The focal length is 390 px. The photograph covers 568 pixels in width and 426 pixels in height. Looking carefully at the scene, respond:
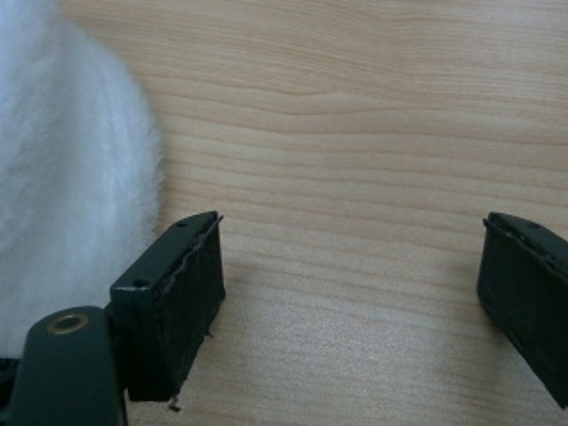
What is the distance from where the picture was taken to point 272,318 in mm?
112

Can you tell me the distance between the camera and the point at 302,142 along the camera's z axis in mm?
135

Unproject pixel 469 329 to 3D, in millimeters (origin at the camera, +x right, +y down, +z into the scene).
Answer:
(53, 33, 105)

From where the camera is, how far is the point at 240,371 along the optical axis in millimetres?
104

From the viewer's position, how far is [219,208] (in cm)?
13.1

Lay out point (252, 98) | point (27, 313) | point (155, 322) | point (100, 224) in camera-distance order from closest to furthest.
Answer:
point (155, 322) < point (27, 313) < point (100, 224) < point (252, 98)

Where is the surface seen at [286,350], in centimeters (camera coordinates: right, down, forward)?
(0.1, 3.8, 10.8)

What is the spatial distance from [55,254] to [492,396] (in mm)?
126

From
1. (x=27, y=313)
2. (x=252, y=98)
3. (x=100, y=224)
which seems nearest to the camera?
(x=27, y=313)

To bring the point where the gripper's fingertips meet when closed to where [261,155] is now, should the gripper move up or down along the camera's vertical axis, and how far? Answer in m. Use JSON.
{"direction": "up", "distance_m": 0.027}

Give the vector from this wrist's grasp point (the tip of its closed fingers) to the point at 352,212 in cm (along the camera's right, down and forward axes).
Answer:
(0.4, -0.7, 1.5)

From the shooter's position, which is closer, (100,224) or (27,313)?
(27,313)

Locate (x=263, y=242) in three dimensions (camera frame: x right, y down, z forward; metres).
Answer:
(-0.006, 0.009, 0.124)

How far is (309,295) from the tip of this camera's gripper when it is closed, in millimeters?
21

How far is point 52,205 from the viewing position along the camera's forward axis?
117mm

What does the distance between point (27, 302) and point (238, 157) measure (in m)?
0.074

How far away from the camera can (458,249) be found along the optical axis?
0.383 ft

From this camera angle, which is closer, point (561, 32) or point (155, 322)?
point (155, 322)

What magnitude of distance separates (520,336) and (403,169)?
0.069m

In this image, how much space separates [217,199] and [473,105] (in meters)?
0.100

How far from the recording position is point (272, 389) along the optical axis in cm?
10.2

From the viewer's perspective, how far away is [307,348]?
10.7 cm

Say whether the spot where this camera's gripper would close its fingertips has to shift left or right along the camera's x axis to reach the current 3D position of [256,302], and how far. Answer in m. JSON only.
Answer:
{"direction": "left", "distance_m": 0.026}

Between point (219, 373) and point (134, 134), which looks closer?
point (219, 373)

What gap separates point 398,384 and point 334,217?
5.3cm

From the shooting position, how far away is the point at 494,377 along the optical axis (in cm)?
9.9

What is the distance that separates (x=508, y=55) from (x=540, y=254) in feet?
0.366
